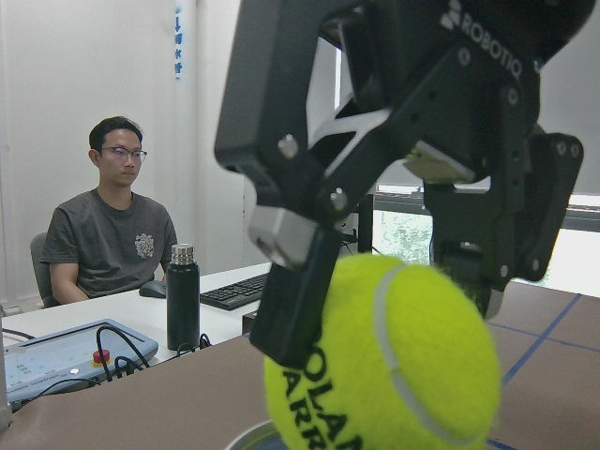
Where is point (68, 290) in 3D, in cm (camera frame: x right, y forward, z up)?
(-79.0, 148.6, -21.7)

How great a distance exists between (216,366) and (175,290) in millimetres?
308

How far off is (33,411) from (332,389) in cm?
56.6

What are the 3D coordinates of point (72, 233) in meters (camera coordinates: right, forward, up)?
(-0.798, 1.526, -0.025)

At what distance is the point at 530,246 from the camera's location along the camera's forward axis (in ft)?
0.516

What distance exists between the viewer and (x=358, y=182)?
0.111 meters

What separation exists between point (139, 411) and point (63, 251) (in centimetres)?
116.8

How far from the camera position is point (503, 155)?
0.134m

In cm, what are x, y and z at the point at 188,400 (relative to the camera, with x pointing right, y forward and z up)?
(-14.3, 56.2, -22.5)

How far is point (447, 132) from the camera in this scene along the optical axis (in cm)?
12.5

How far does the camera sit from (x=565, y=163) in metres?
0.159

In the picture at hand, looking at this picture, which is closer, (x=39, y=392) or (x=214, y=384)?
(x=214, y=384)

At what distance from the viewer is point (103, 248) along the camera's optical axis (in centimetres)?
157.6

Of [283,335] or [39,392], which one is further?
[39,392]

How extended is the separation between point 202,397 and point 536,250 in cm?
51.5

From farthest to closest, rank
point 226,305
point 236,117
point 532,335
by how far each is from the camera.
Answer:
point 226,305
point 532,335
point 236,117

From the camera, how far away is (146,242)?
170.3 cm

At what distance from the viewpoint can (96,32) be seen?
233.0 centimetres

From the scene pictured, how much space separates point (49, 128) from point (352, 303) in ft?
8.246

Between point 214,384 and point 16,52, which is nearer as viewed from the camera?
point 214,384

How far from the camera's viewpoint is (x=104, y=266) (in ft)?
5.163

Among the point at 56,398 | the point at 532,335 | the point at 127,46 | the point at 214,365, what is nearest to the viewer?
the point at 56,398

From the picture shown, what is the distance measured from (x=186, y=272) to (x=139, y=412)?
0.413 meters
